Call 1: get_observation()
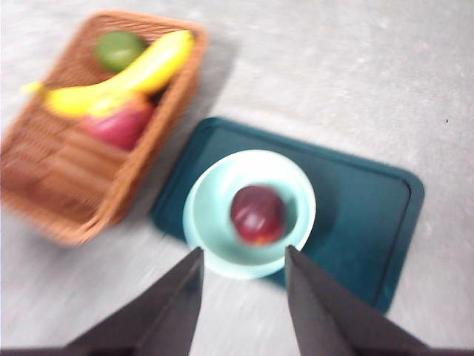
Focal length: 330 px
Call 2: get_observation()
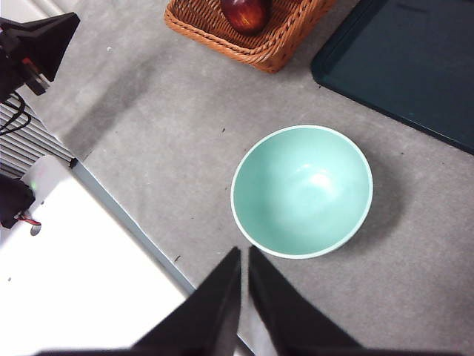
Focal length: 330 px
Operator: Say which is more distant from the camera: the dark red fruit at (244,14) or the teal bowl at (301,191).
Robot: Measured from the camera, the farther of the dark red fruit at (244,14) and the teal bowl at (301,191) is the dark red fruit.
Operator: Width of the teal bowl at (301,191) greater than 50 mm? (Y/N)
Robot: Y
